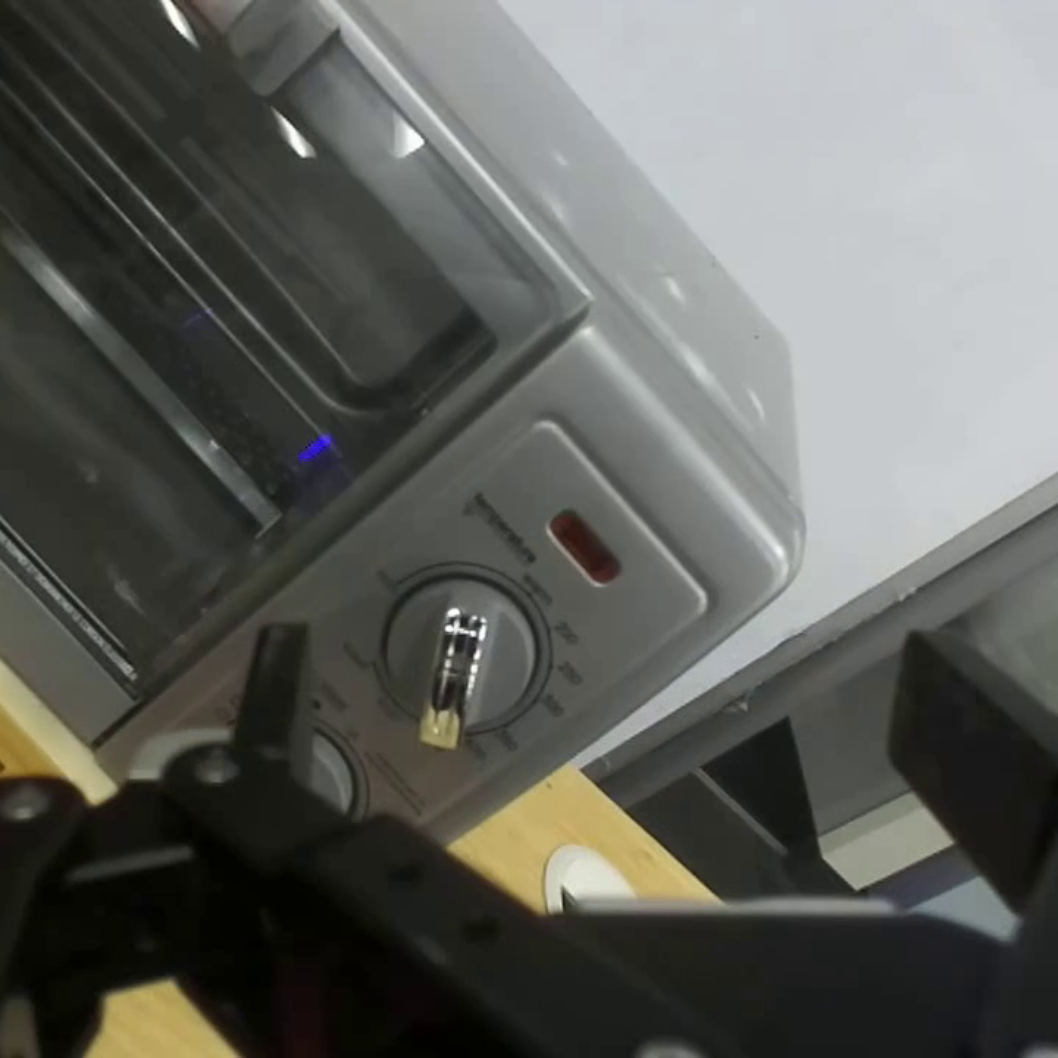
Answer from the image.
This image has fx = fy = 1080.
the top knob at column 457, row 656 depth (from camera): 24.6 centimeters
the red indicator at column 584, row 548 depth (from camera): 25.1 centimeters
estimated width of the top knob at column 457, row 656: 3.8 centimeters
